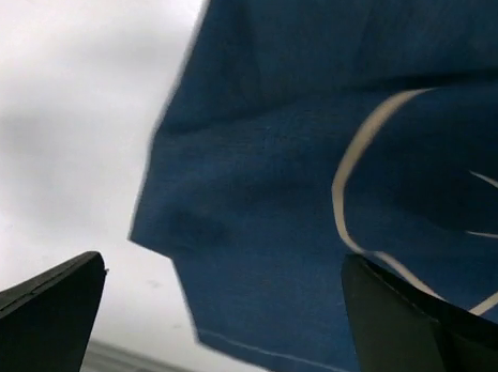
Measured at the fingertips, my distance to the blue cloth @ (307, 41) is 11.4 cm.
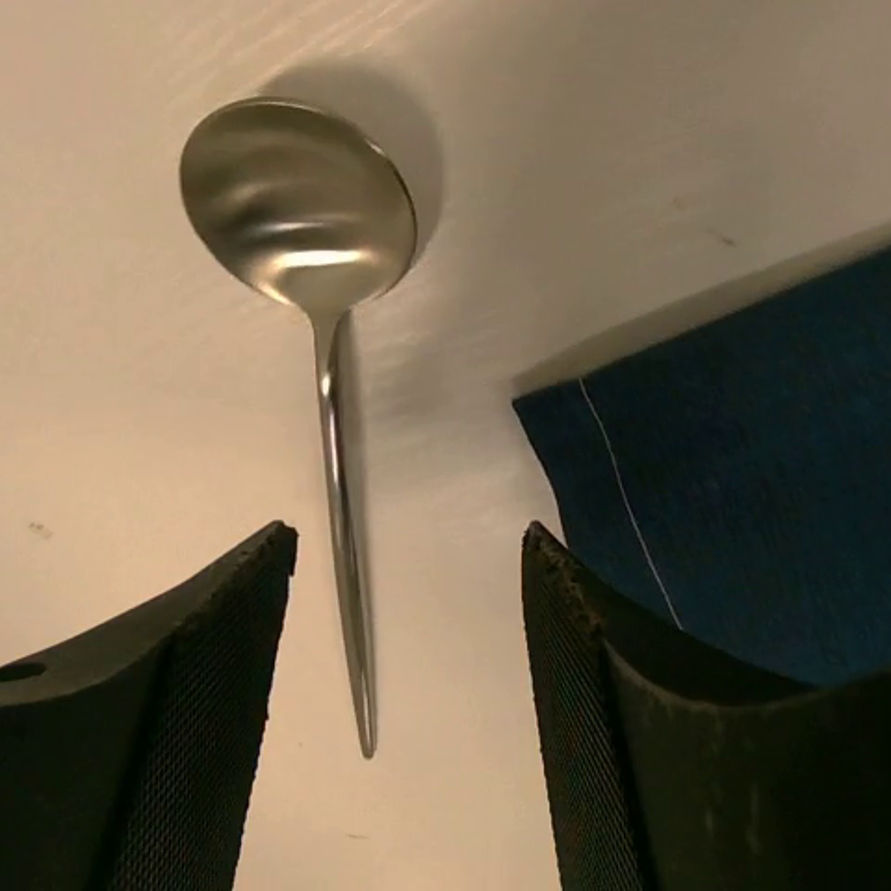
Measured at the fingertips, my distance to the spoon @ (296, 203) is 7.0 cm.
